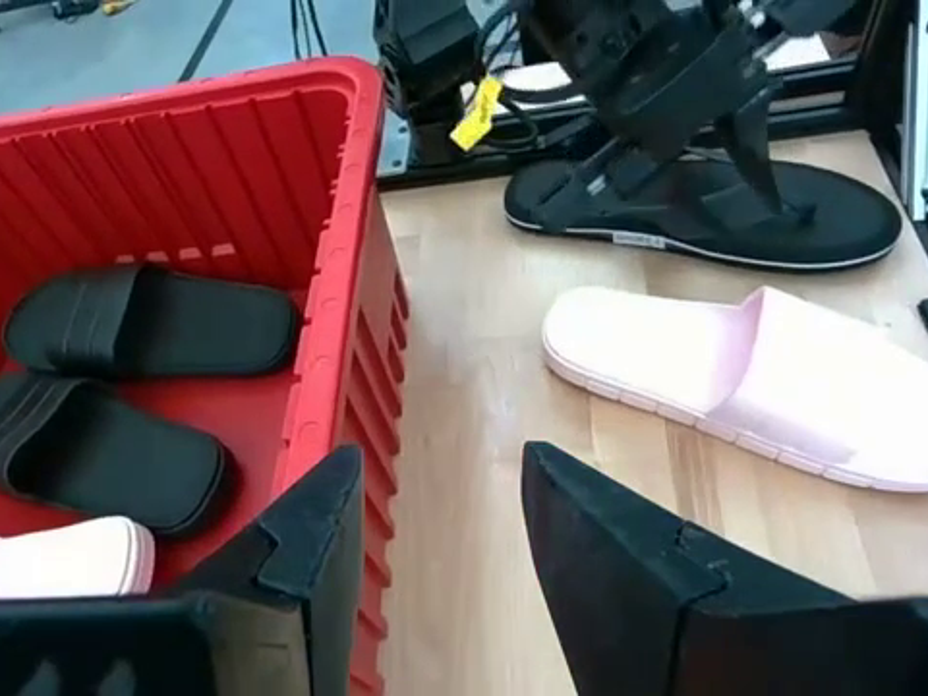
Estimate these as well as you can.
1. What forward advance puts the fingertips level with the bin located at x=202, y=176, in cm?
39cm.
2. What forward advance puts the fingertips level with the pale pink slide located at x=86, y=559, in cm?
24cm.
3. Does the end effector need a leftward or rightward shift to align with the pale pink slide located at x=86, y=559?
Left.
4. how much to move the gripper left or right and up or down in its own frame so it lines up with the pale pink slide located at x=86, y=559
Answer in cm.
21cm left, then 21cm down.
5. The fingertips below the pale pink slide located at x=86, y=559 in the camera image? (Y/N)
N.
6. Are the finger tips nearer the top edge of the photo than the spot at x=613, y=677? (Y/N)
Y.
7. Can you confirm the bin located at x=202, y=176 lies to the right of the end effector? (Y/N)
N.
